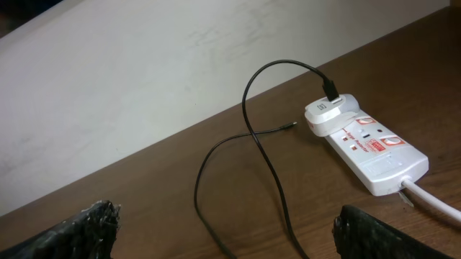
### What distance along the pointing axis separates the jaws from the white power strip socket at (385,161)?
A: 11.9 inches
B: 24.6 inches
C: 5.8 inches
C

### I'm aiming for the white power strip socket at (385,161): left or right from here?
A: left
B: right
B

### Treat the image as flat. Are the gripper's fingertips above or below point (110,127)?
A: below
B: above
A

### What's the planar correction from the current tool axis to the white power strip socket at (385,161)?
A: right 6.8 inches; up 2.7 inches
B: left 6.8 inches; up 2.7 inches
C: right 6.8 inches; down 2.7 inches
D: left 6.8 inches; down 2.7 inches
C

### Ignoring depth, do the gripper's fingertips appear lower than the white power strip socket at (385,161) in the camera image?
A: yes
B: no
A

